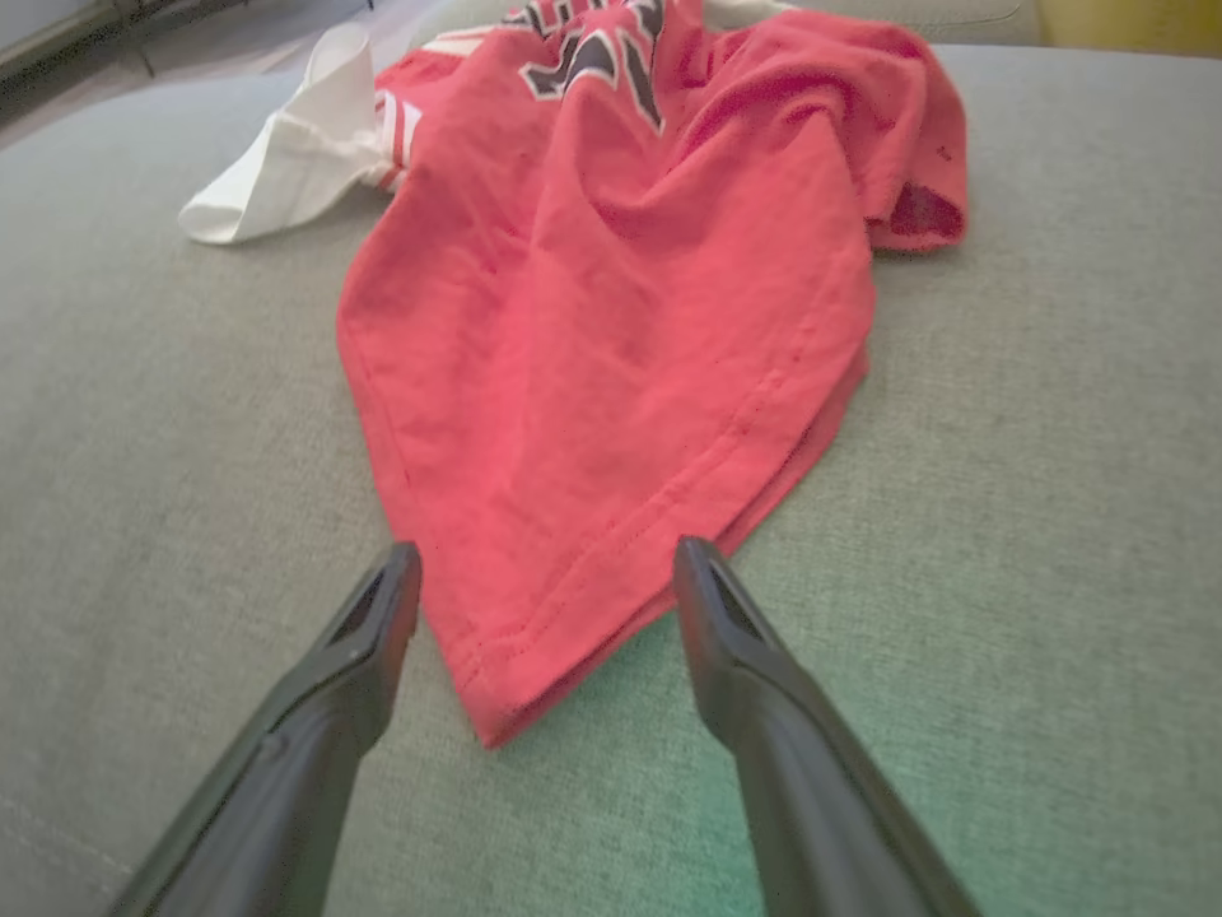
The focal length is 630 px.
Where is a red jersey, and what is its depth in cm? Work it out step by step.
Location: (614, 317)
Edge pixels: (364, 432), (965, 193)
Apparent size = sqrt((965 - 364)^2 + (432 - 193)^2) = 647 px
Actual size ≈ 19.9 cm
Distance from the camera = focal length * actual size / apparent size = 630 * 19.9 / 647 = 19.4 cm
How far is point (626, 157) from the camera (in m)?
0.208
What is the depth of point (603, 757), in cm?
13.4
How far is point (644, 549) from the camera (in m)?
0.146
